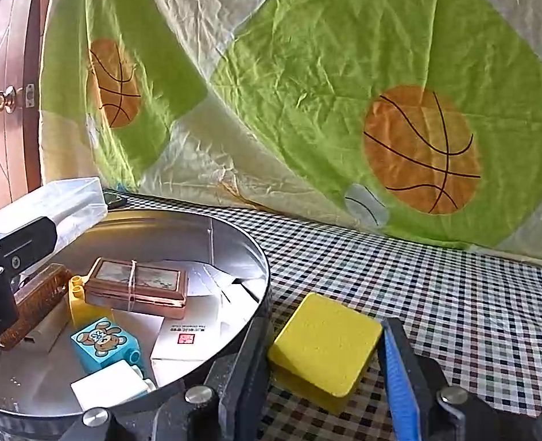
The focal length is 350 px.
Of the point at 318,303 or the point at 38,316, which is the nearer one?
the point at 318,303

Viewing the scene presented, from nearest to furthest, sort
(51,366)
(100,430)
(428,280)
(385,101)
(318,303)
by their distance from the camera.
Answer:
1. (100,430)
2. (318,303)
3. (51,366)
4. (428,280)
5. (385,101)

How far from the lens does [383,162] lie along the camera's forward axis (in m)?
0.422

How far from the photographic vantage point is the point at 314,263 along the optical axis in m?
0.396

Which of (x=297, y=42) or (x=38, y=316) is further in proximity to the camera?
(x=297, y=42)

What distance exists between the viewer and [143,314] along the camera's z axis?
0.802ft

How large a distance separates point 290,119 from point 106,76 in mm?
356

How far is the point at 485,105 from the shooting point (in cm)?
34.7

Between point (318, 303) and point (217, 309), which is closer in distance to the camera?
point (318, 303)

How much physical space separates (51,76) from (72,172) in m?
0.212

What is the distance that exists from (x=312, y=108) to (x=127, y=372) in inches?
14.66

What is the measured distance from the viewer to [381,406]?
7.79 inches

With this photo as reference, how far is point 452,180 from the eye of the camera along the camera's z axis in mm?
393

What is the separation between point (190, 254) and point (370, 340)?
275 mm

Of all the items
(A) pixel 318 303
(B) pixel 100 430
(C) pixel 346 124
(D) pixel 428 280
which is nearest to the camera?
(B) pixel 100 430

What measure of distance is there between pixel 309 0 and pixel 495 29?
234 mm

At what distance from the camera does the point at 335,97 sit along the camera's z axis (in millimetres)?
420

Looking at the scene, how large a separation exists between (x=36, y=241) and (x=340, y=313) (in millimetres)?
139

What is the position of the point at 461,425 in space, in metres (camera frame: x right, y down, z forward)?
(0.038, 0.043, 0.056)

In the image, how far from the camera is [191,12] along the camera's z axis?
0.458 meters

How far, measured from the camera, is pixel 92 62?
0.542 metres

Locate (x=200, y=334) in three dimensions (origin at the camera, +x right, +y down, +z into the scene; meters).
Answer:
(-0.047, 0.073, 0.218)

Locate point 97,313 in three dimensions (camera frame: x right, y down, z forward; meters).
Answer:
(-0.126, 0.064, 0.226)
